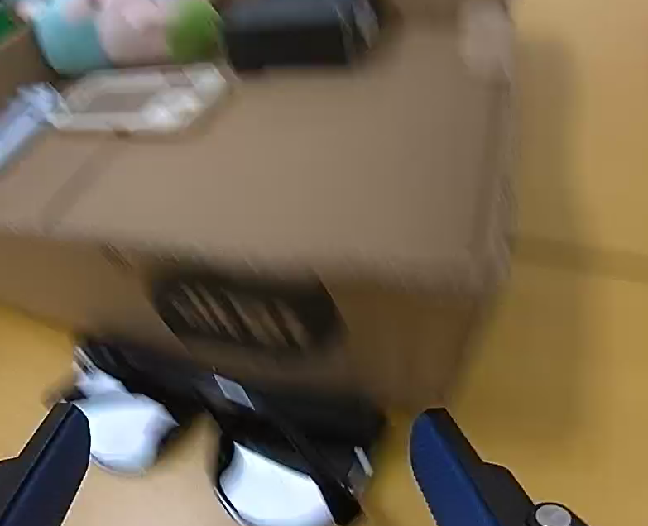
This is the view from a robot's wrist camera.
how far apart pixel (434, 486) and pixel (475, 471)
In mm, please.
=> 15mm
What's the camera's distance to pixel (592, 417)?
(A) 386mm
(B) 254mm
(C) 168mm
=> C
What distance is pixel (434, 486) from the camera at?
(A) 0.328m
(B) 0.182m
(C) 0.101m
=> C
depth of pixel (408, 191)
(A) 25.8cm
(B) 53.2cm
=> A
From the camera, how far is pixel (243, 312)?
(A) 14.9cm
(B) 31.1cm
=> A
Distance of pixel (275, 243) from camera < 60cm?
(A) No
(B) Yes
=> B
